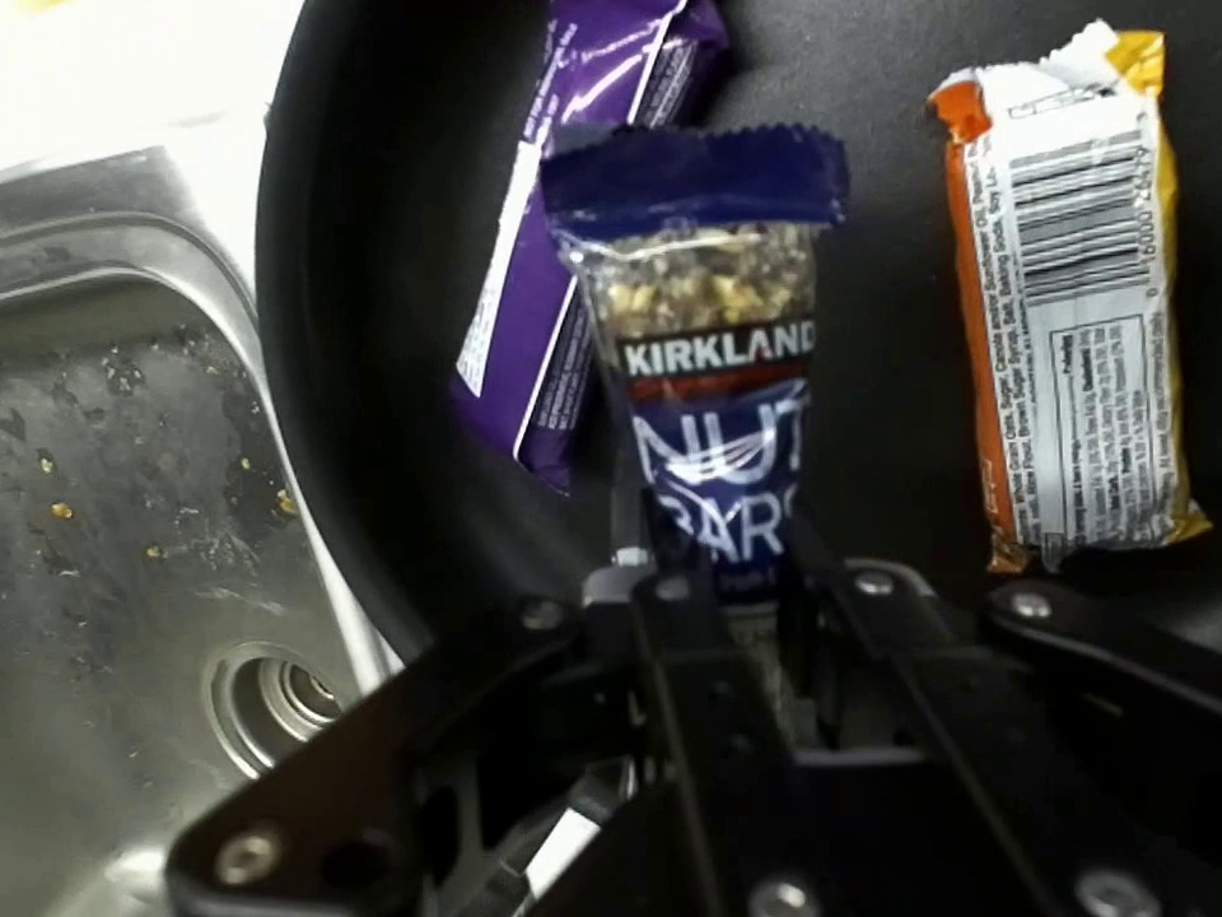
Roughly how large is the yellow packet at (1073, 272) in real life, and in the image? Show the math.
True span: about 10.5 cm
Edges: (1046, 59), (1108, 548)
Span in the image = sqrt((1108 - 1046)^2 + (548 - 59)^2) = 493 px
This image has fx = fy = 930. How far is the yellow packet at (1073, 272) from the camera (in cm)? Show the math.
Depth = focal length * true span / span in the image = 930 * 10.5 / 493 = 19.8 cm
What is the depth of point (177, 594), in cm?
55.0
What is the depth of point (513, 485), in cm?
27.2
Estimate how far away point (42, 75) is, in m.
0.300
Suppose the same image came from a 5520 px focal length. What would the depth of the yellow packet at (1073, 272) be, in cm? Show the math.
Depth = focal length * true span / span in the image = 5520 * 10.5 / 493 = 117.6 cm
